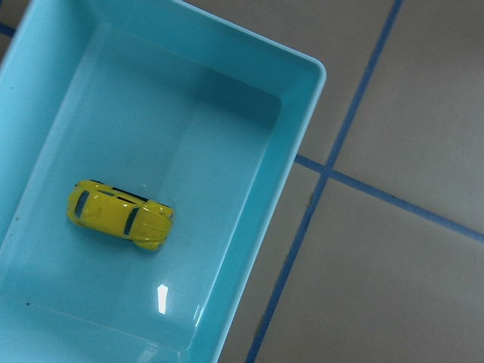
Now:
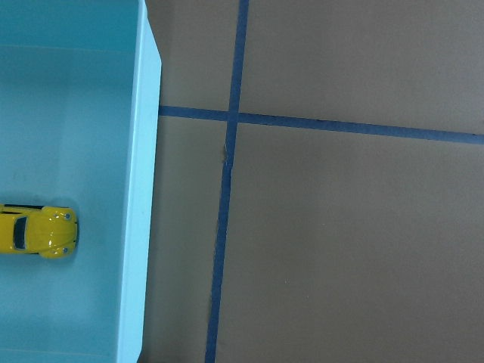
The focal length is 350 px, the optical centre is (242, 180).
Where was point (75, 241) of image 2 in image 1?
[166, 238]
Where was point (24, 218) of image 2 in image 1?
[137, 209]
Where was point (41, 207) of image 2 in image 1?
[146, 200]
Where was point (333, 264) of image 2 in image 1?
[369, 317]
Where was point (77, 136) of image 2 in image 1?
[193, 146]
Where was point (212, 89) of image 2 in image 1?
[317, 143]
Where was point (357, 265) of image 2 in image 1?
[387, 322]
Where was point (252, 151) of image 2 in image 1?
[333, 205]
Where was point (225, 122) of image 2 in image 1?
[319, 174]
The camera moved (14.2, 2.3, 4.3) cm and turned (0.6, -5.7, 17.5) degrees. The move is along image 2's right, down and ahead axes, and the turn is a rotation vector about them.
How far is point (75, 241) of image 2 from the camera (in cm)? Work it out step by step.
Same point in image 1: (166, 238)
Lens distortion: small
Without the rotation = (166, 238) rotated by (-0.6, 5.7, -17.5) degrees = (222, 256)
Parallax in x = 222 - 75 = 147 px
Pixels from centre = 222 - 242 = -20 px
Depth = (focal length * move right - pixels from centre * move ahead) / parallax = (350 * 14.2 - (-20) * 4.3) / 147 = (4970 - (-86)) / 147 = 5056 / 147 = 34.4 cm
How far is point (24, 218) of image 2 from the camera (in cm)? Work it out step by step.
Same point in image 1: (137, 209)
Lens distortion: small
Without the rotation = (137, 209) rotated by (-0.6, 5.7, -17.5) degrees = (187, 236)
Parallax in x = 187 - 24 = 163 px
Pixels from centre = 187 - 242 = -55 px
Depth = (focal length * move right - pixels from centre * move ahead) / parallax = (350 * 14.2 - (-55) * 4.3) / 163 = (4970 - (-236.5)) / 163 = 5206.5 / 163 = 31.9 cm
